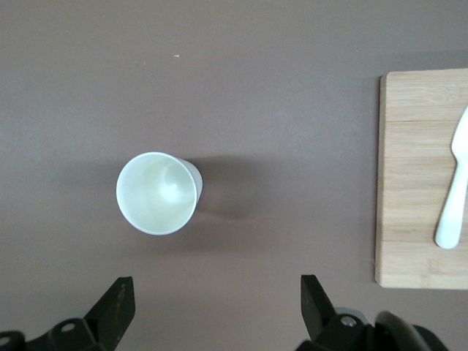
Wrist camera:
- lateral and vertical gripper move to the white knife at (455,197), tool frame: right by 0.247 metres, then up by 0.021 metres
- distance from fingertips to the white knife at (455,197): 0.283 metres
